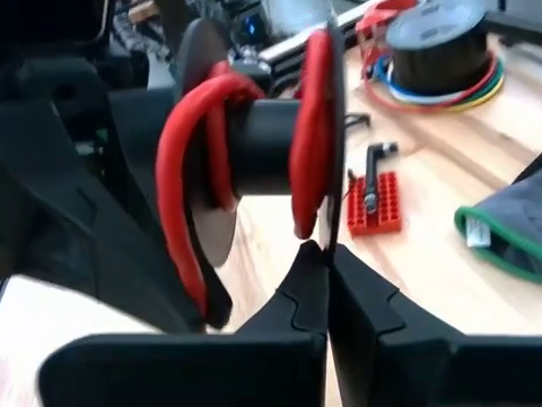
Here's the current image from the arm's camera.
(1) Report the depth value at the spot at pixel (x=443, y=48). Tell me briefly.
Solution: Somewhere near 36.9 centimetres.
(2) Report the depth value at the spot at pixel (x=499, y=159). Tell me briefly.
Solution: Somewhere near 31.9 centimetres.
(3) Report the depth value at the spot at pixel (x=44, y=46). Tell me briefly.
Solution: Somewhere near 13.0 centimetres.
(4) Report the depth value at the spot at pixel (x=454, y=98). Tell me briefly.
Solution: Somewhere near 38.7 centimetres.
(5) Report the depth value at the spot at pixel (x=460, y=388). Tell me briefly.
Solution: Somewhere near 3.7 centimetres.
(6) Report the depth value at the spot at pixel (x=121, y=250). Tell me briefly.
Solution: Somewhere near 9.9 centimetres.
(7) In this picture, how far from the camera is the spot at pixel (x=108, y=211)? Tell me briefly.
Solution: Looks like 10.2 centimetres.
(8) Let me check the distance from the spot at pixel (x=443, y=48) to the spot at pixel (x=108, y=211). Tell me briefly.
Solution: 38.5 centimetres
